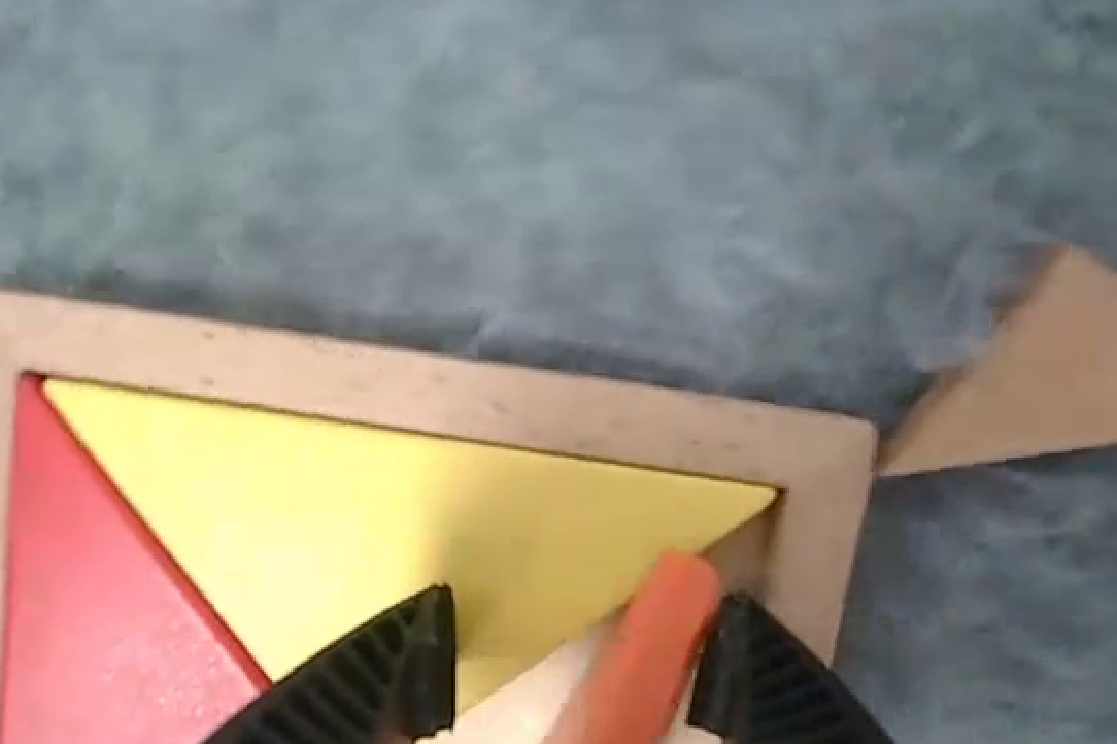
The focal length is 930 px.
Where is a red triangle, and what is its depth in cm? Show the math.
Location: (124, 668)
Endpoints: (4, 632), (237, 644)
Apparent size = sqrt((237 - 4)^2 + (644 - 632)^2) = 233 px
True size: about 3.5 cm
Depth = focal length * true size / apparent size = 930 * 3.5 / 233 = 14.0 cm
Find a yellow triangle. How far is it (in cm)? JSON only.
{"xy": [301, 522], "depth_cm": 12.9}
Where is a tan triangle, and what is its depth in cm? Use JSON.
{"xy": [1072, 374], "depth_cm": 11.3}
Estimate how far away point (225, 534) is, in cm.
13.1
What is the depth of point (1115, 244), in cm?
11.7
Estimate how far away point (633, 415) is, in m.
0.120
